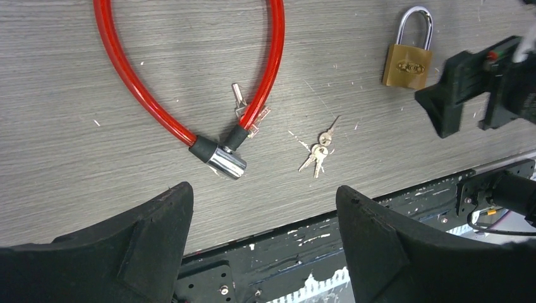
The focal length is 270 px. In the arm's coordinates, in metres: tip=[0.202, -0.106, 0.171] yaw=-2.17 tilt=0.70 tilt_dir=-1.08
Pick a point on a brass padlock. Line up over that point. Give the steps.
Brass padlock: at (408, 62)
Spot straight below the gripper: (211, 134)
Offset right in the picture ≈ 0.248 m
Offset up in the picture ≈ 0.076 m
Picture right, in the arm's axes = (cos(yaw), sin(yaw)) = (cos(-2.17), sin(-2.17)) = (-0.564, -0.826)
Picture up, in the arm's axes = (-sin(yaw), cos(yaw)) = (0.826, -0.564)
Move = offset right × picture right + offset up × picture up = 0.248 × (-0.564, -0.826) + 0.076 × (0.826, -0.564) = (-0.077, -0.248) m
Target = tip + move = (0.202, -0.106) + (-0.077, -0.248) = (0.125, -0.354) m
Distance to move = √((-0.077)² + (-0.248)²) = 0.260 m
Lined up to begin with (within 0.02 m)? 0.260 ≥ 0.02, so no
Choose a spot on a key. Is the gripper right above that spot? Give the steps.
Key: at (320, 151)
Spot straight below the gripper: (211, 134)
Offset right in the picture ≈ 0.138 m
Offset up in the picture ≈ -0.033 m
Picture right, in the arm's axes = (cos(yaw), sin(yaw)) = (cos(-2.17), sin(-2.17)) = (-0.564, -0.826)
Picture up, in the arm's axes = (-sin(yaw), cos(yaw)) = (0.826, -0.564)
Move = offset right × picture right + offset up × picture up = 0.138 × (-0.564, -0.826) + (-0.033) × (0.826, -0.564) = (-0.105, -0.095) m
Target = tip + move = (0.202, -0.106) + (-0.105, -0.095) = (0.097, -0.201) m
Distance to move = √((-0.105)² + (-0.095)²) = 0.142 m
Lined up (within 0.02 m)? 0.142 ≥ 0.02, so no
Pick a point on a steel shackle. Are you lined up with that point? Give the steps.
Steel shackle: at (425, 14)
Spot straight below the gripper: (211, 134)
Offset right in the picture ≈ 0.277 m
Offset up in the picture ≈ 0.137 m
Picture right, in the arm's axes = (cos(yaw), sin(yaw)) = (cos(-2.17), sin(-2.17)) = (-0.564, -0.826)
Picture up, in the arm's axes = (-sin(yaw), cos(yaw)) = (0.826, -0.564)
Move = offset right × picture right + offset up × picture up = 0.277 × (-0.564, -0.826) + 0.137 × (0.826, -0.564) = (-0.043, -0.306) m
Target = tip + move = (0.202, -0.106) + (-0.043, -0.306) = (0.159, -0.412) m
Distance to move = √((-0.043)² + (-0.306)²) = 0.309 m
Lined up (within 0.02 m)? 0.309 ≥ 0.02, so no
